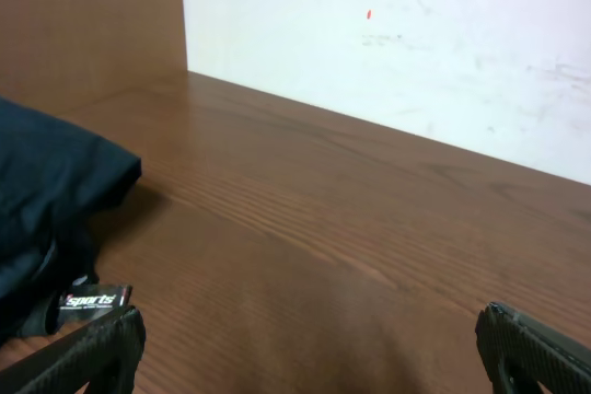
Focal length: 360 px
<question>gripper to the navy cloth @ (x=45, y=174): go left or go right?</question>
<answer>left</answer>
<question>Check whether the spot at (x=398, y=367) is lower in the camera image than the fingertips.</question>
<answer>yes</answer>
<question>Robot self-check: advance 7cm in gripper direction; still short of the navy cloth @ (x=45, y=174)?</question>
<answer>yes</answer>
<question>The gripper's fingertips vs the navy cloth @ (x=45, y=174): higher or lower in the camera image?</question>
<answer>lower</answer>
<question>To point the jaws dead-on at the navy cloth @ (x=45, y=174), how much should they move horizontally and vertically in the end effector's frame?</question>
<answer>left: 19.7cm; down: 2.7cm</answer>
